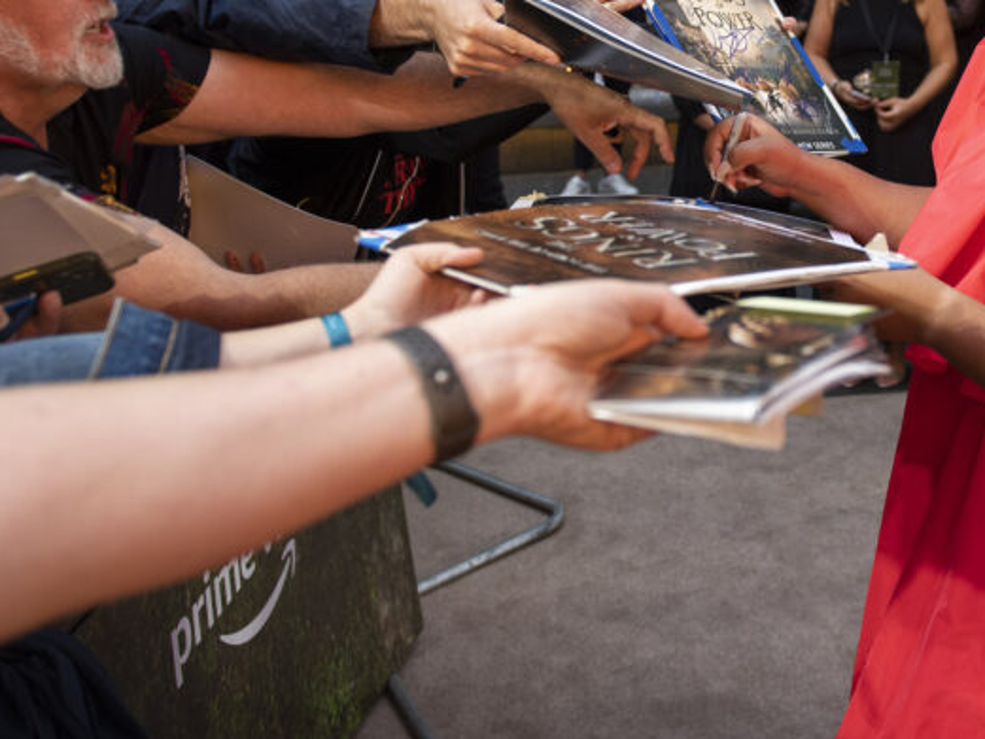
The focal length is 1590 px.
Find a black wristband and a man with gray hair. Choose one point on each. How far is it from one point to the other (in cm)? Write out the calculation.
Black wristband: at (439, 392), depth ≈ 97.2 cm
Man with gray hair: at (63, 61), depth ≈ 145.9 cm
Difference in the image plane ≈ 49.8 cm
Depth difference = 145.9 − 97.2 = 48.7 cm
Straight-line distance = √(difference in the image plane² + depth difference²) = √(49.8² + 48.7²) = 69.7 cm
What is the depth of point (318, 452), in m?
0.94
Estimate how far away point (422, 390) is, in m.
0.97
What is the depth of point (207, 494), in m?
0.91
